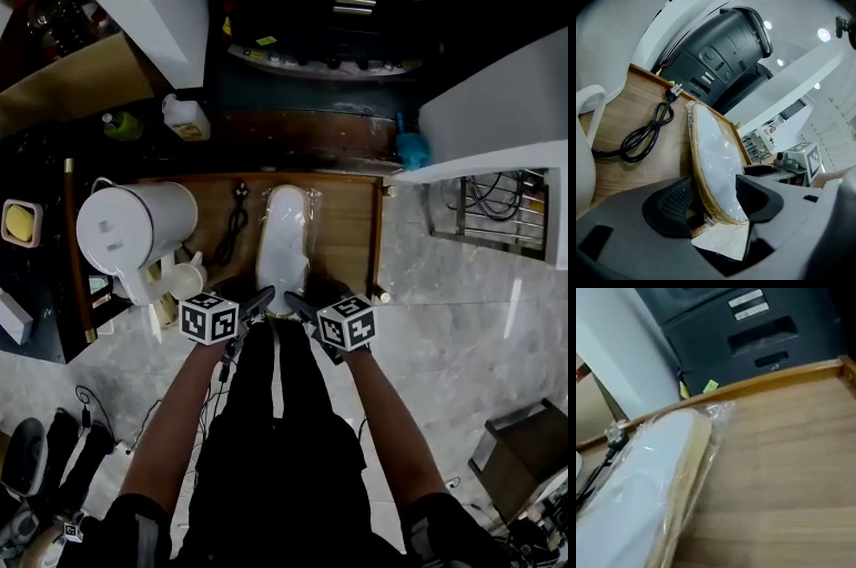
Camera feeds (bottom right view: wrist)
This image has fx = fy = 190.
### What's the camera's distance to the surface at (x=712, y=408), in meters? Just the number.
0.235

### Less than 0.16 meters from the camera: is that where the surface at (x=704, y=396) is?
no

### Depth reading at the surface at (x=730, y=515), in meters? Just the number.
0.127

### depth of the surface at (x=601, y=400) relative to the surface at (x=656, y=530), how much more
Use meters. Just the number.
0.523

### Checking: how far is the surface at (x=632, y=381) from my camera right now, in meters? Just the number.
0.626

